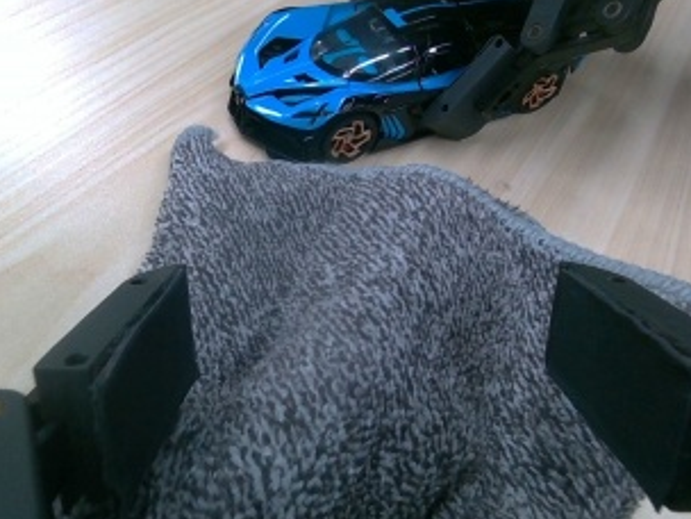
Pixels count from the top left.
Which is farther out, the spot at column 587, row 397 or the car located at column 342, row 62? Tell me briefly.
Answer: The more distant is the car located at column 342, row 62.
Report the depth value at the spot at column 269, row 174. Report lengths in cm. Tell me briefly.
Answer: Estimated at 15.7 centimetres.
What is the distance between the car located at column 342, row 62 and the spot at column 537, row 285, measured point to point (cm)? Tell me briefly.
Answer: I'd say 11.2 centimetres.
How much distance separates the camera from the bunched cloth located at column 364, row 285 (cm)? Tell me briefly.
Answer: 11.0 centimetres.
